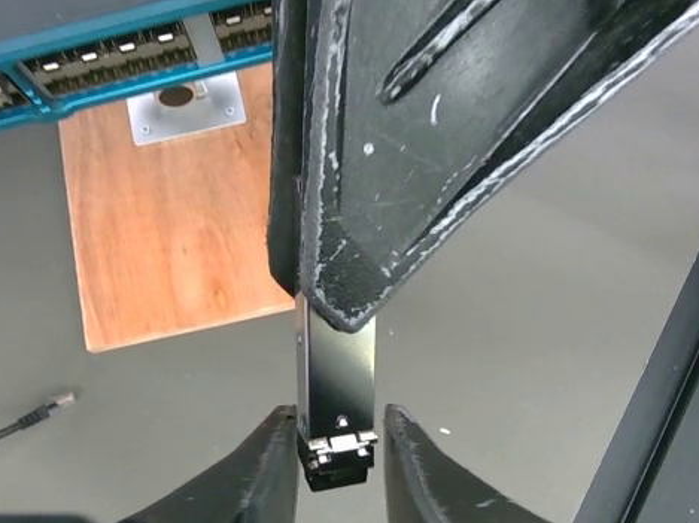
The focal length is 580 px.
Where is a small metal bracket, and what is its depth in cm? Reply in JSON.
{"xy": [213, 106], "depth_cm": 51.0}
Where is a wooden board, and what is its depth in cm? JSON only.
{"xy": [167, 216], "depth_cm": 49.1}
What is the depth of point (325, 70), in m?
0.083
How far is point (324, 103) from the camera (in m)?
0.084
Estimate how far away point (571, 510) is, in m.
0.448
